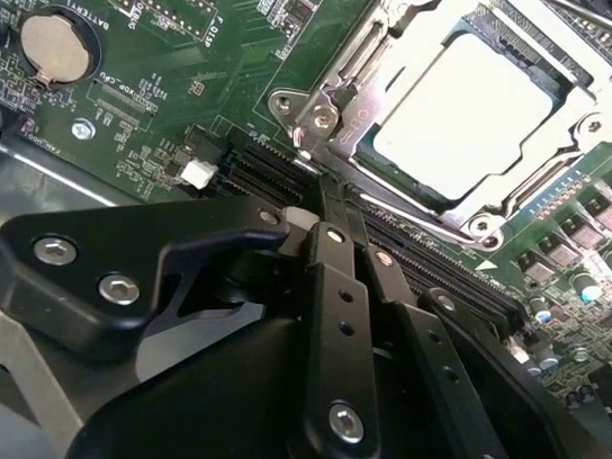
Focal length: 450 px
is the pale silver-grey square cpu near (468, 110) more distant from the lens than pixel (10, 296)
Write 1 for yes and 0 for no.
1
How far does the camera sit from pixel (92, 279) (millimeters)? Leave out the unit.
69
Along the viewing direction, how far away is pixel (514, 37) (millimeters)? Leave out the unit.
126
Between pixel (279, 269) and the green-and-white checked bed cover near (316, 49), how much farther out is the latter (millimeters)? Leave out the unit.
green-and-white checked bed cover not found
